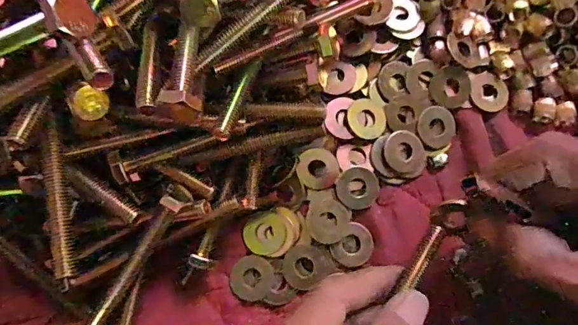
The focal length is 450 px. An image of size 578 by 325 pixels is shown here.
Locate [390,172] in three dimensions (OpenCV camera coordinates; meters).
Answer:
(0.059, 0.006, 0.262)

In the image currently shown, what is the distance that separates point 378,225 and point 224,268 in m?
0.09

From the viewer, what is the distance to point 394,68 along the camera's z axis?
27.3cm

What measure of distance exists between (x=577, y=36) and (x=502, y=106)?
0.06 m

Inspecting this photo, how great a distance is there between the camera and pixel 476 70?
0.909 feet

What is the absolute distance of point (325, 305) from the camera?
7.36 inches

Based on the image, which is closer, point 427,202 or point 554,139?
point 554,139

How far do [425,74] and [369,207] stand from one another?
0.09 m

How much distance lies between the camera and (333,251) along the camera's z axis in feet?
0.84

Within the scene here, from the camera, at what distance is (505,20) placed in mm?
270

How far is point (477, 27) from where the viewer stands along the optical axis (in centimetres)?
26.9

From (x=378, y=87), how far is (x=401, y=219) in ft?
0.26

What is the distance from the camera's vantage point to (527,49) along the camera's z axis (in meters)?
0.27

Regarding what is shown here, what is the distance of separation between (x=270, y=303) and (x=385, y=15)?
0.18m

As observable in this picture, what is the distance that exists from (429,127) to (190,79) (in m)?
0.15

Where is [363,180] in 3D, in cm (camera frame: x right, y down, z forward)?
(4.3, 1.0, 25.9)

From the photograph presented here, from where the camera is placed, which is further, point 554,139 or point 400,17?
point 400,17

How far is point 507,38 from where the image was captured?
0.28m

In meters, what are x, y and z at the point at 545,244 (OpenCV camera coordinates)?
(0.107, 0.034, 0.187)

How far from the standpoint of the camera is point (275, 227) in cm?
25.9
